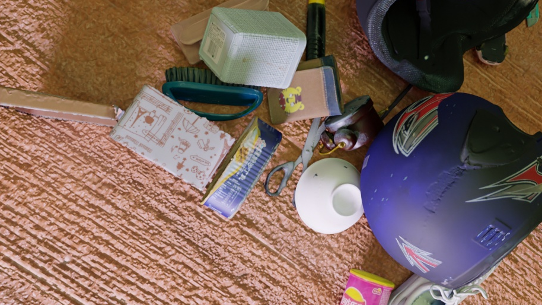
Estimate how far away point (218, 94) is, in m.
0.761
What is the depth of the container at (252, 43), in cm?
75.6
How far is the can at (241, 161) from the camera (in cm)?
78.9
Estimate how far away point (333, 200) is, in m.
0.786
